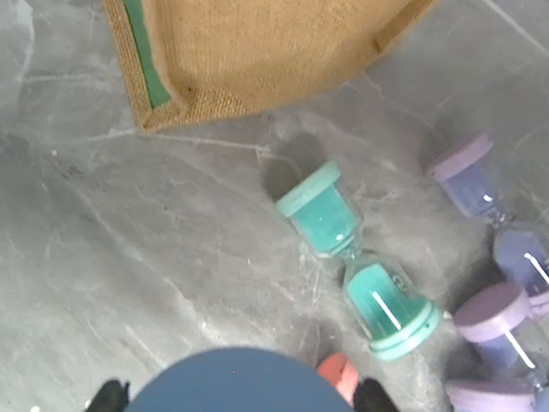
What's the 3D distance the spot at pixel 501,165 to the spot at pixel 308,314 in m?
Answer:
0.165
Next, the distance between the spot at pixel 429,387 and the spot at pixel 167,155. (in m)
Answer:
0.205
Let me know the depth of the spot at pixel 501,165. (in m)
Answer:
0.340
Quick sanity check: the spot at pixel 429,387 more than 0.15 metres out from the camera? Answer yes or no.
Answer:
Yes.
How far back from the lens is the spot at pixel 308,314 in m?
Answer:
0.302
Depth estimate for the spot at pixel 501,408, please. (in m)
Answer:
0.282
I want to know how far the spot at pixel 434,162 is from the camera. (in m)
Answer:
0.320
